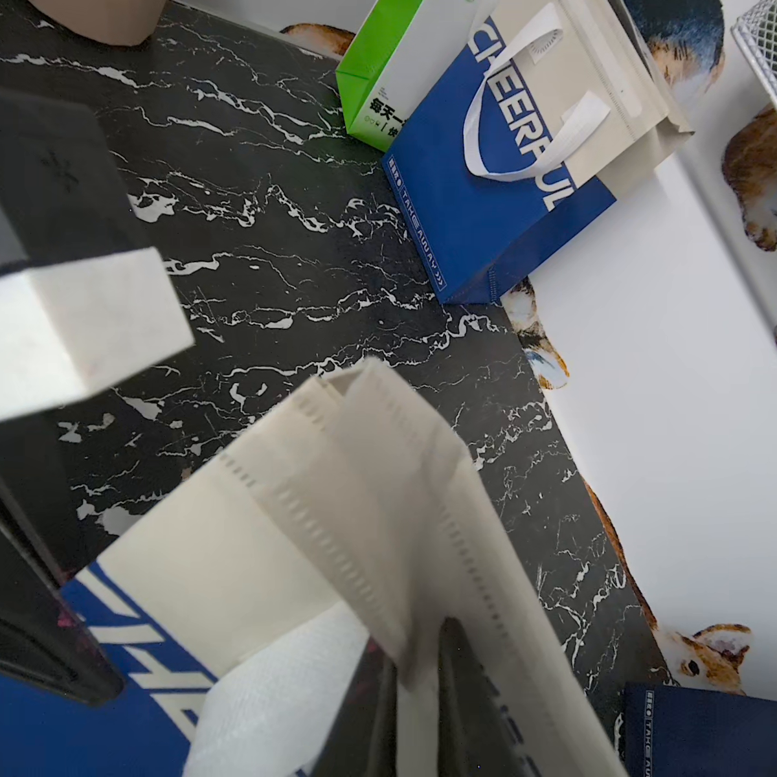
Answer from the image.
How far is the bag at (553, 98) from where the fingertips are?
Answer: roughly 44.9 centimeters
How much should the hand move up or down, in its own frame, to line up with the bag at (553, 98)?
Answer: 13.7 centimeters up
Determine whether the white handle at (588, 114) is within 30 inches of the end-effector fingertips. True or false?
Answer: true
